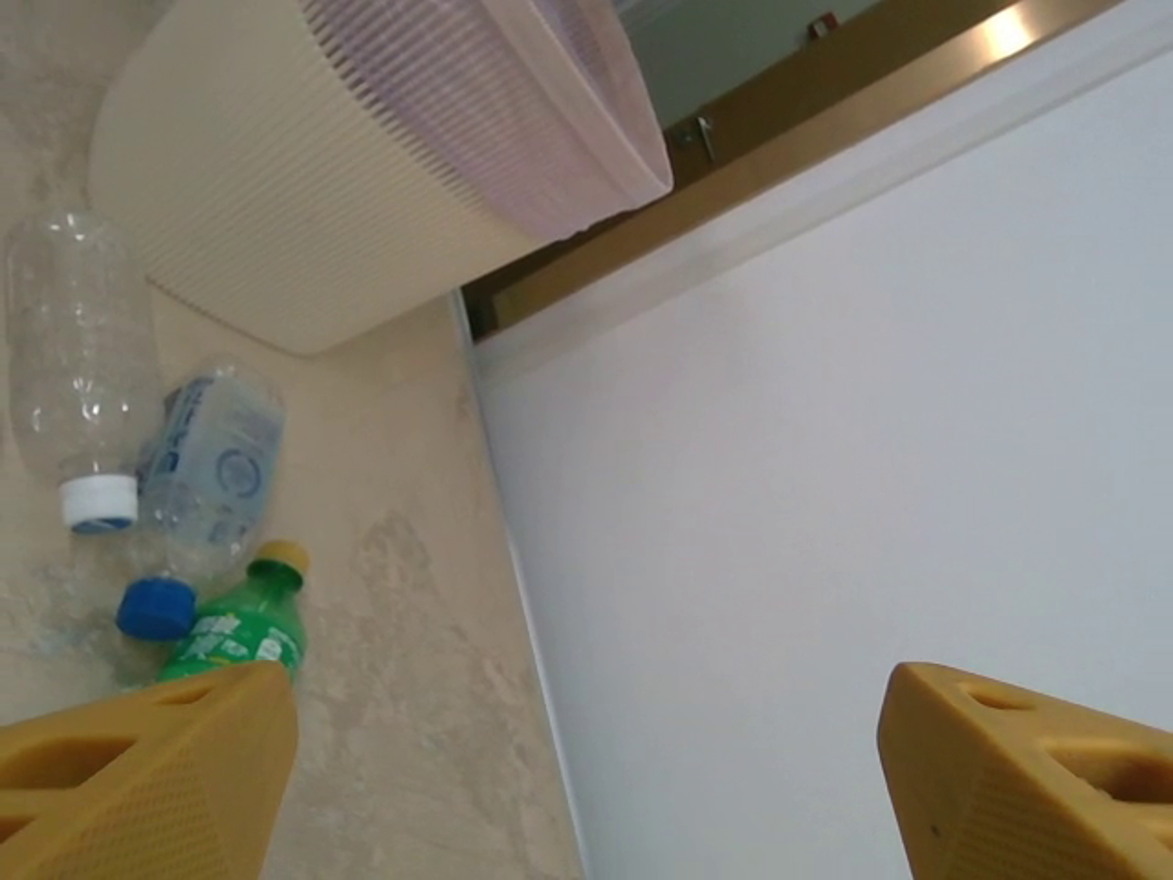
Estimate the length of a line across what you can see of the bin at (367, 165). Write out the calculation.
Physical size ≈ 36.4 cm
Opposite edges: (88, 177), (671, 177)
Size in the image = 671 − 88 = 583 px
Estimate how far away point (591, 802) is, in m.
0.706
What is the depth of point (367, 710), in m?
0.477
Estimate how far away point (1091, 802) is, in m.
0.061
